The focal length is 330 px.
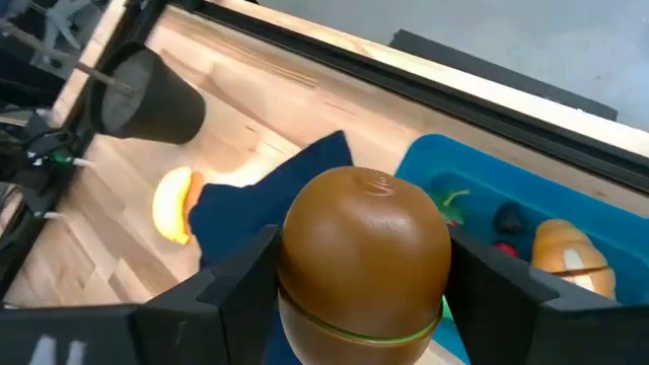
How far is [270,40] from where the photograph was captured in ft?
1.386

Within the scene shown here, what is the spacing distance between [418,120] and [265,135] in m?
0.183

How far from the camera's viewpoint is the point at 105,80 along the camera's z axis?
37.2 cm

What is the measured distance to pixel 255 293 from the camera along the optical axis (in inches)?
2.98

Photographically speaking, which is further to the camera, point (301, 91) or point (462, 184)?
point (301, 91)

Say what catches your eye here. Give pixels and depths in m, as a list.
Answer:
- brown kiwi [366,266]: 0.080 m

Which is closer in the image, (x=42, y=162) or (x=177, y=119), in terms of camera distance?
(x=177, y=119)

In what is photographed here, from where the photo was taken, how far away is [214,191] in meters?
0.382

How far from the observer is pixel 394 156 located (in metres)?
0.321

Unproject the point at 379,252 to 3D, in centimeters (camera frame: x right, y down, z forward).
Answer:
(1.2, 1.7, 8.0)

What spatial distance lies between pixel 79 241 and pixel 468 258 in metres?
0.623

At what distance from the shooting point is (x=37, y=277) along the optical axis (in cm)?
54.9

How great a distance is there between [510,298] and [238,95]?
1.388 ft

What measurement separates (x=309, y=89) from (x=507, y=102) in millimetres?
210

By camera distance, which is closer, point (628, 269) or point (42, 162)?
point (628, 269)

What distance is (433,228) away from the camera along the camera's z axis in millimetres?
86

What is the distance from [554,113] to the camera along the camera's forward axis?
0.860ft

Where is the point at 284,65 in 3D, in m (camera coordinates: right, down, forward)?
(-0.058, -0.148, 0.409)
